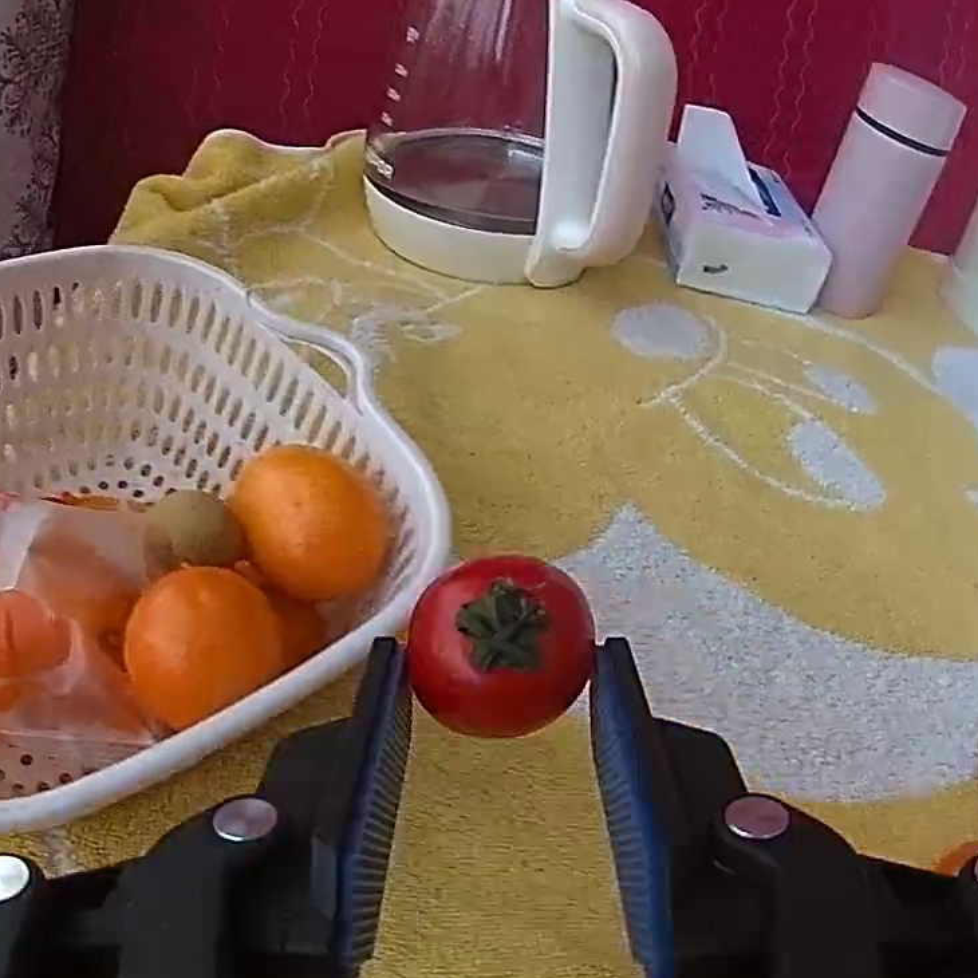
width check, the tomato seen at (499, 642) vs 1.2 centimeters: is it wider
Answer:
yes
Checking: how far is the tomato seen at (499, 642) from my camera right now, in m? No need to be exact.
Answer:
0.11 meters
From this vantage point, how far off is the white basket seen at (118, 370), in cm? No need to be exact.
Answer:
26 centimeters
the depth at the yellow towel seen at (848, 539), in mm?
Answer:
319 millimeters
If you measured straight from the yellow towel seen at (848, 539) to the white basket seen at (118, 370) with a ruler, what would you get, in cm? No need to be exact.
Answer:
29 centimeters
